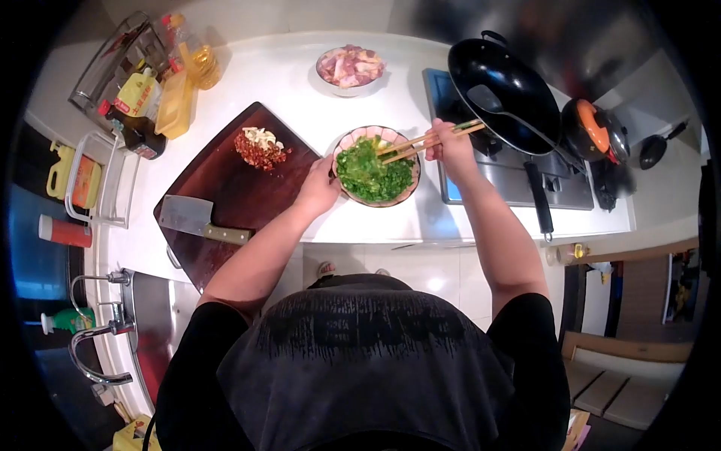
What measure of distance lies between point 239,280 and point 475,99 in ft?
2.013

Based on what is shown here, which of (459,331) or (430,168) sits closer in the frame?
(459,331)

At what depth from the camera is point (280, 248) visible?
0.310 m

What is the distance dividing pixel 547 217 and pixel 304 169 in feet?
1.575

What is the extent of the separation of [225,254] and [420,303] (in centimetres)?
37.7

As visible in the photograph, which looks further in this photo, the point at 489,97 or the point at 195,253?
the point at 489,97

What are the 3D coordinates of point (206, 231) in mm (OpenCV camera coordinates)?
(-324, 29, 396)

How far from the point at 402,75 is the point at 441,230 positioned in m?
0.431

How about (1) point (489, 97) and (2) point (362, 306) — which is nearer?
(2) point (362, 306)

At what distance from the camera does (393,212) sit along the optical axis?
0.485m

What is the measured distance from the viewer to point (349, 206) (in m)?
0.480

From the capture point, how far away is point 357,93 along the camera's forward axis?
20.91 inches

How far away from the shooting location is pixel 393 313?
0.736 ft

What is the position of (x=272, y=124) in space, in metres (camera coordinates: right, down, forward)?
(-0.208, -0.212, 0.467)

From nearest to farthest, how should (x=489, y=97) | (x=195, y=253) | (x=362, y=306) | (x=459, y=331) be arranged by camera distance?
(x=459, y=331), (x=362, y=306), (x=195, y=253), (x=489, y=97)

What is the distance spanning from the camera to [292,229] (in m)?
0.330

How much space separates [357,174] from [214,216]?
31.0cm

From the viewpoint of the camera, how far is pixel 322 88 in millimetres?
514

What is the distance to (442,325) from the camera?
20.1cm

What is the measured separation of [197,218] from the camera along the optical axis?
0.403m

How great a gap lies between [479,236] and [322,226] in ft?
0.985

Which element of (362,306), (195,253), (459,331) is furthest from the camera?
(195,253)

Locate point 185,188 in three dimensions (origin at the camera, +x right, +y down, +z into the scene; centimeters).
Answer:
(-42.2, -6.9, 42.4)
